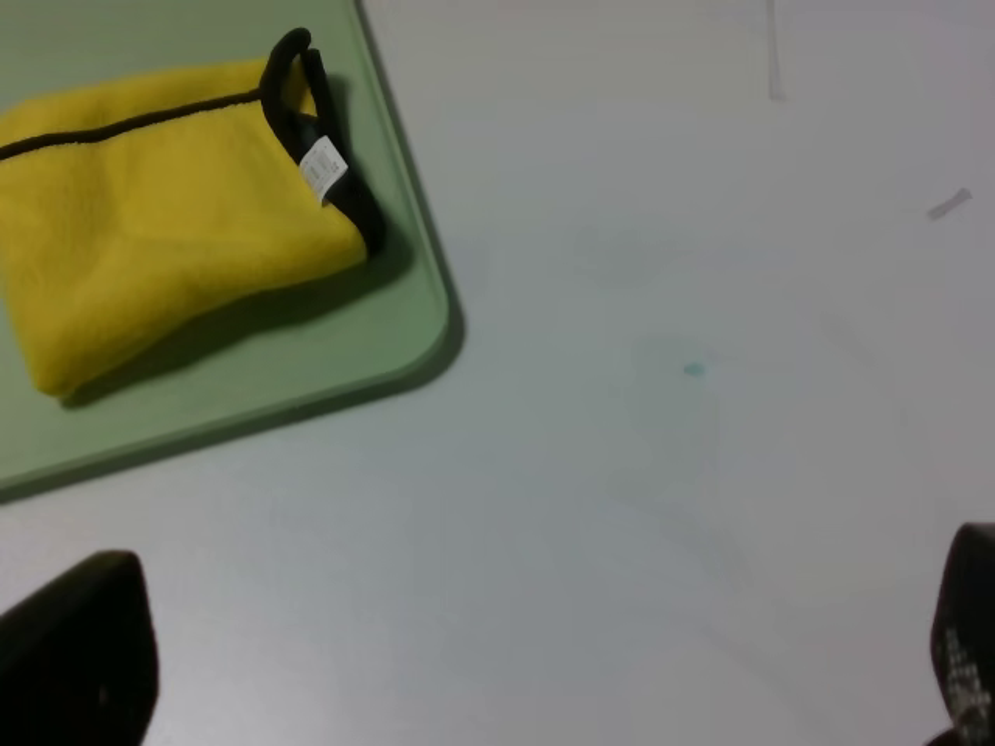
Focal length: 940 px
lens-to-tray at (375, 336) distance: 442 mm
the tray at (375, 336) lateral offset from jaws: 63 mm to the left
